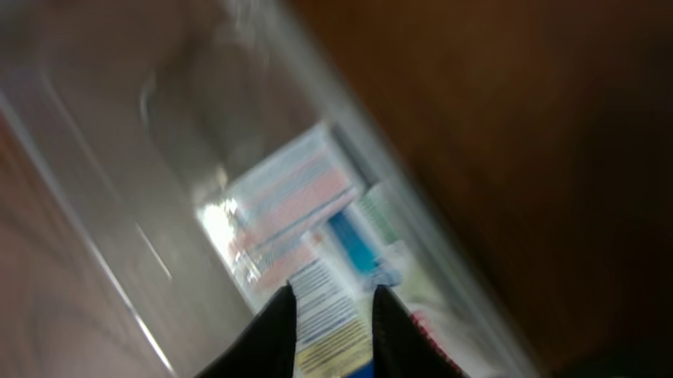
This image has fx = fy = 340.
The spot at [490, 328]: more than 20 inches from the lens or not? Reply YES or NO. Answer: NO
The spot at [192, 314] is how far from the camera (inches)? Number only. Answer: 9.9
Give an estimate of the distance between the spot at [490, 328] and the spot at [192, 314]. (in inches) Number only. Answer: 8.5
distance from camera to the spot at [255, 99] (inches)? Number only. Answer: 9.8
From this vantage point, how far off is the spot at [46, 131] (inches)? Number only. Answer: 10.3
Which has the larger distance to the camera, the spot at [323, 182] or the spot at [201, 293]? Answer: spot at [201, 293]
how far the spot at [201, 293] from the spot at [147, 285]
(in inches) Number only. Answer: 1.7
